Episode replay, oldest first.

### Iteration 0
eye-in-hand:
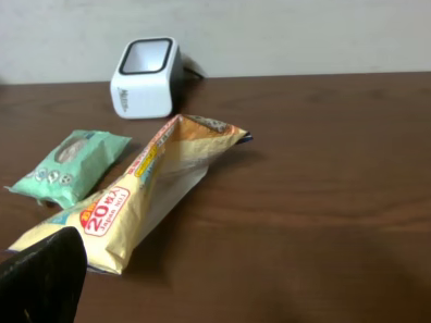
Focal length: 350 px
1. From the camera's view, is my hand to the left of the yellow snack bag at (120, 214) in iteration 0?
no

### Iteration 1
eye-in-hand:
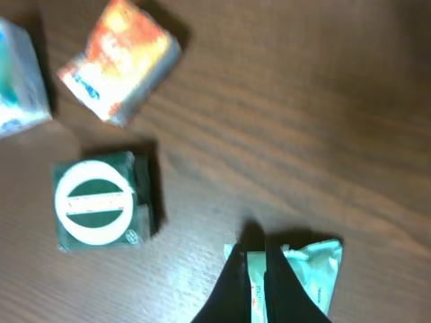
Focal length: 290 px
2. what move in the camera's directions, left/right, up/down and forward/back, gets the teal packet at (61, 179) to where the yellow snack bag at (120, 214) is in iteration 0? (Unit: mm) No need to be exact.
right by 103 mm, then down by 8 mm, then back by 109 mm
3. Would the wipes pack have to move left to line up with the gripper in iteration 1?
no
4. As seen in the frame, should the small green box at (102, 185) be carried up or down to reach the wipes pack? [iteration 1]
up
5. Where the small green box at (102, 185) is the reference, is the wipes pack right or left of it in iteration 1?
left
